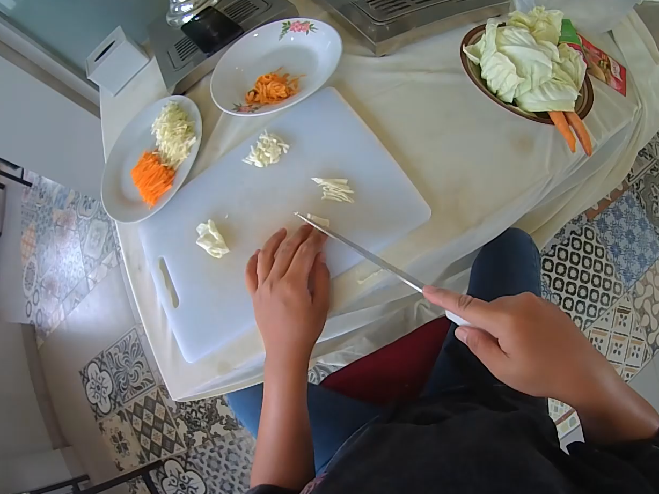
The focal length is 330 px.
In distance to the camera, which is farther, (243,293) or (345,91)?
(345,91)

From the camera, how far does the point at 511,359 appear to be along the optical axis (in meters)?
0.20

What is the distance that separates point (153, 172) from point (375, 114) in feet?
1.07

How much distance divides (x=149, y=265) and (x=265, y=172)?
8.44 inches

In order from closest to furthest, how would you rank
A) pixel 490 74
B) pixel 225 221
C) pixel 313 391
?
pixel 490 74 → pixel 225 221 → pixel 313 391

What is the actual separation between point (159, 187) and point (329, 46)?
1.048 ft

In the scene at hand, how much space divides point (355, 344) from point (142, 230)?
0.77 metres

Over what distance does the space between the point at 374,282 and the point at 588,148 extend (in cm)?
28.3

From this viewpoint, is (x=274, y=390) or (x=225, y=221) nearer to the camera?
(x=274, y=390)

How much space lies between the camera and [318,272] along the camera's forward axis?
34.8 centimetres

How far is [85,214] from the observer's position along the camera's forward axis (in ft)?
5.20

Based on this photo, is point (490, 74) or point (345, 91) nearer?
point (490, 74)

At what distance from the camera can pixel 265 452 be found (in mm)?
328

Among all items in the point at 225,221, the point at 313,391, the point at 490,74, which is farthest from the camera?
the point at 313,391

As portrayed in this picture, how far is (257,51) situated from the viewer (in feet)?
1.46

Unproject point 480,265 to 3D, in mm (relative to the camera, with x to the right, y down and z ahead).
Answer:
(303, 33, 613)

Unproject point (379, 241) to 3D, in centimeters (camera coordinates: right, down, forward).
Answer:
(5.4, -0.6, 35.7)

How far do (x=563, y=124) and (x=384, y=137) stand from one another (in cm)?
21.6

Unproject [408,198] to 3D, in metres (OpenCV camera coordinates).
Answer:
(0.088, -0.055, 0.359)

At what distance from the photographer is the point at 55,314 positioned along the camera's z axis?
151.2cm

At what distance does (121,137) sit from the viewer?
501 millimetres

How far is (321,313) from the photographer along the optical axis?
0.33 m

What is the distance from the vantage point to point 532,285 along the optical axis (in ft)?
1.69
